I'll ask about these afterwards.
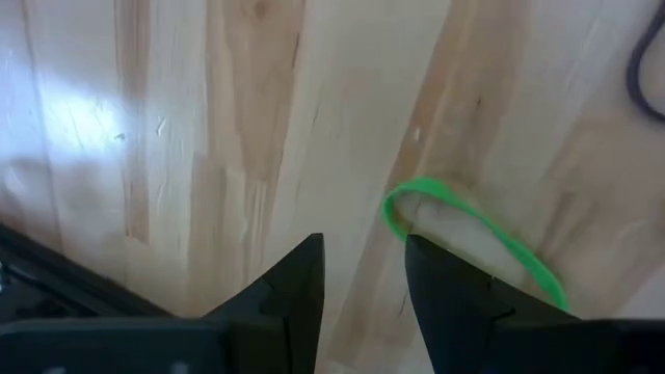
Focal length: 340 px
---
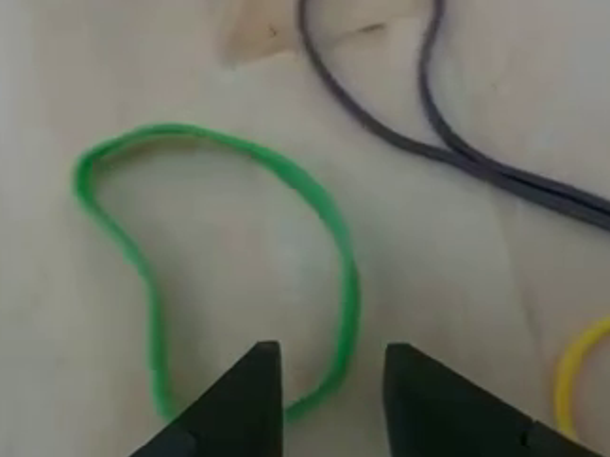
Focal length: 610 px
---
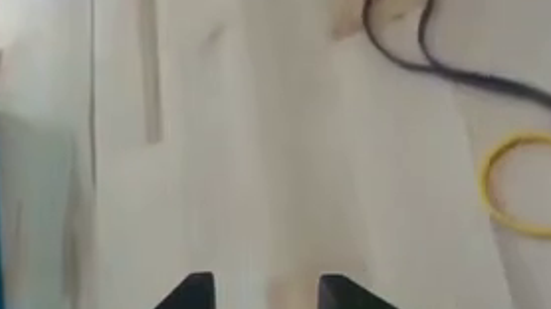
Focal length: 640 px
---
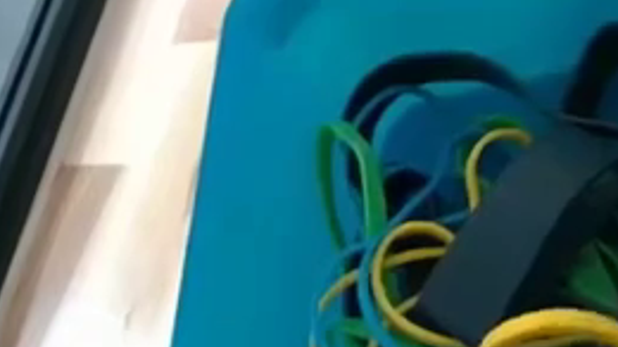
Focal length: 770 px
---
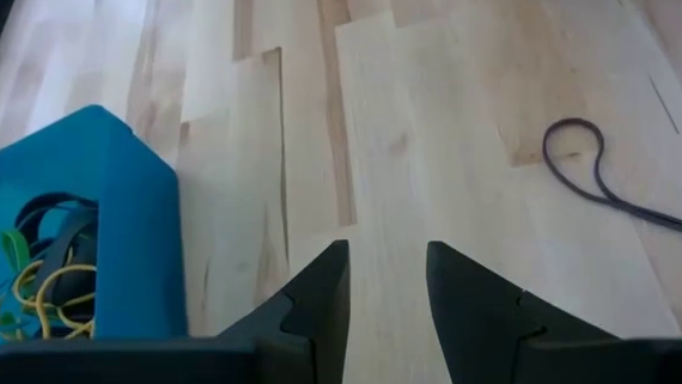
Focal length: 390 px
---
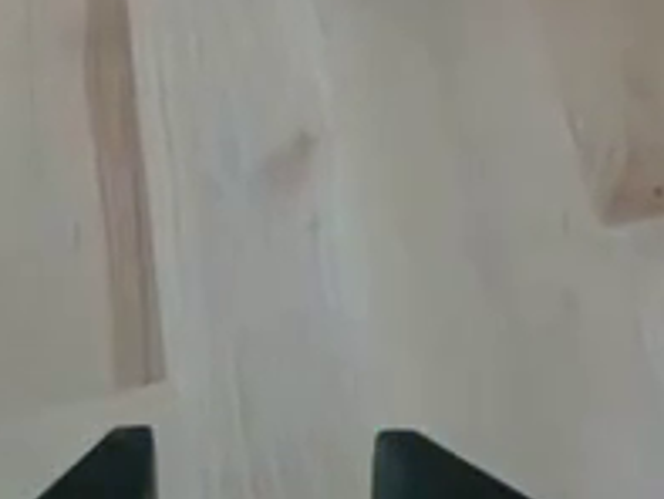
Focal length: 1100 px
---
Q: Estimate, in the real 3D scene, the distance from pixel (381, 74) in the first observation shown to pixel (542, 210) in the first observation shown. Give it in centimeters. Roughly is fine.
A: 7
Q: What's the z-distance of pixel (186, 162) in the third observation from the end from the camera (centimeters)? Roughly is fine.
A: 30
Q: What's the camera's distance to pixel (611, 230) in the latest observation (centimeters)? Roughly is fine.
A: 21
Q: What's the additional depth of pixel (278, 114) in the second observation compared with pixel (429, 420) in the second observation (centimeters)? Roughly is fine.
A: 4
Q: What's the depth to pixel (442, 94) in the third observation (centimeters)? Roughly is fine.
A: 24
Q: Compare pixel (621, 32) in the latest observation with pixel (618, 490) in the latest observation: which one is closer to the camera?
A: pixel (618, 490) in the latest observation
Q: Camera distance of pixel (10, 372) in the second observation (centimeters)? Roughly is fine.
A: 12
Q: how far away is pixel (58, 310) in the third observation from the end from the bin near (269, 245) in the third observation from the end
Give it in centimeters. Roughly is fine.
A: 14
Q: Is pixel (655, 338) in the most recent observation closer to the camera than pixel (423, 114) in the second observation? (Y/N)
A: N.
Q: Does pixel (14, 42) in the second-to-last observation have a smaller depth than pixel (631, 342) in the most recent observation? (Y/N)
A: N.
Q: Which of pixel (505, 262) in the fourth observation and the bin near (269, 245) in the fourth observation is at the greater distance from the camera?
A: bin near (269, 245) in the fourth observation
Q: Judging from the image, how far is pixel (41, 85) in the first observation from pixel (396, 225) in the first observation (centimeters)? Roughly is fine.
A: 19
